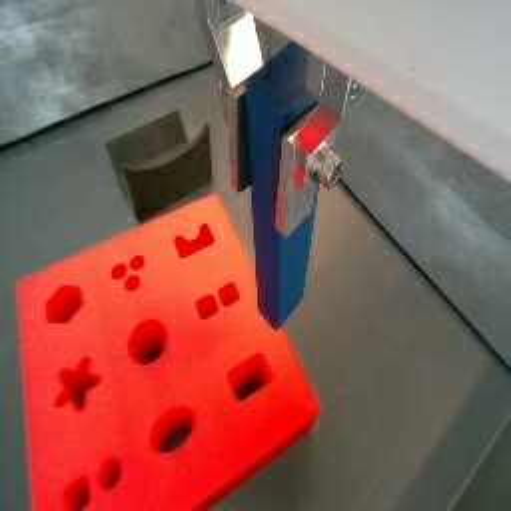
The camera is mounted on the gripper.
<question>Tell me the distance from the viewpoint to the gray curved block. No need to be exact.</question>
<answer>16 inches.</answer>
